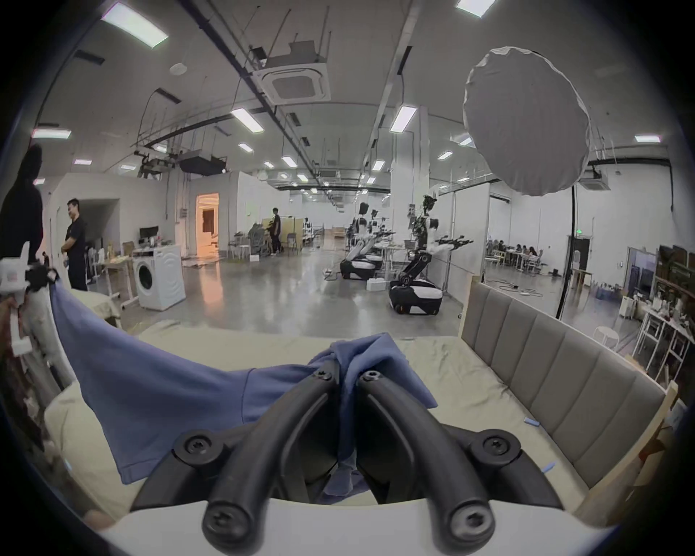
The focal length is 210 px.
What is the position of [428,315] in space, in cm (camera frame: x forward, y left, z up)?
(256.6, -106.7, -49.3)

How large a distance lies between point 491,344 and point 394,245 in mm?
3180

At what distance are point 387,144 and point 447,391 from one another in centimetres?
767.0

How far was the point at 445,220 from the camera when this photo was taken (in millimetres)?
3372

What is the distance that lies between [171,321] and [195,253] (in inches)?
286.97

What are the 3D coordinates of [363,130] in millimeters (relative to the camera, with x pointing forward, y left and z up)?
(6481, -615, 5569)

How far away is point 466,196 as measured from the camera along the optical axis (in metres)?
2.637

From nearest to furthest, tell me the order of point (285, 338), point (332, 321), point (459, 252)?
point (285, 338), point (332, 321), point (459, 252)

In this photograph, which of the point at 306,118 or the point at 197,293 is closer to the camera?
the point at 197,293

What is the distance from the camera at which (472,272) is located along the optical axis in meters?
2.530

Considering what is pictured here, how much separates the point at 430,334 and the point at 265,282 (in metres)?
3.111

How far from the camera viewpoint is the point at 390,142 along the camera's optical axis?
614.3cm

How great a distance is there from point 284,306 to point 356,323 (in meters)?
1.049

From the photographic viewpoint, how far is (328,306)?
9.265 feet

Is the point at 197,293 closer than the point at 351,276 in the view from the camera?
Yes

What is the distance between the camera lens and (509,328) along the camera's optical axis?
0.697 meters

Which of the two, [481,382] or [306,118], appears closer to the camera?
[481,382]

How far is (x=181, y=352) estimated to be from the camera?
0.786 meters

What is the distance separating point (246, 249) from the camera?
247.29 inches

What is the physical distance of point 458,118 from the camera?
488.0cm

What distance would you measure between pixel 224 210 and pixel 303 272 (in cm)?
434.1

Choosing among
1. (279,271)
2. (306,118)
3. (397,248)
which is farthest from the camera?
(306,118)

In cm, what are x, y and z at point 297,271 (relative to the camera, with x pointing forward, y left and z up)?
(476.8, 118.7, 16.2)
